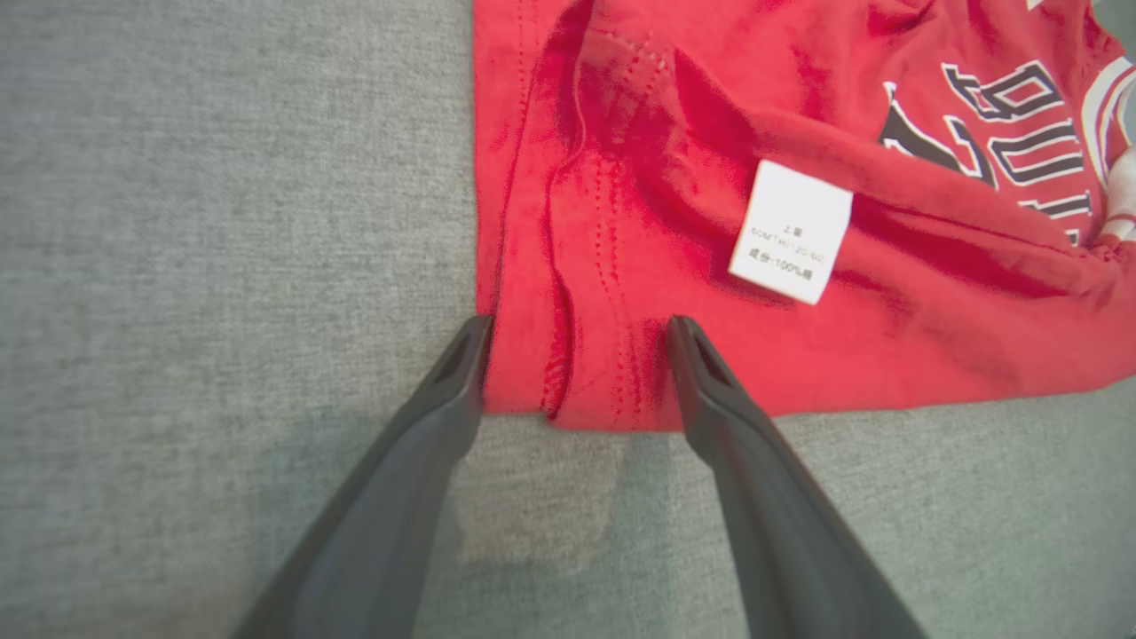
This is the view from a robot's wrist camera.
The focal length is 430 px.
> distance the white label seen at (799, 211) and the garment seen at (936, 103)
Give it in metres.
About 0.128 m.
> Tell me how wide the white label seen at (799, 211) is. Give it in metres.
About 0.025 m.
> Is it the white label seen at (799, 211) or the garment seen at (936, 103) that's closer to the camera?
The white label.
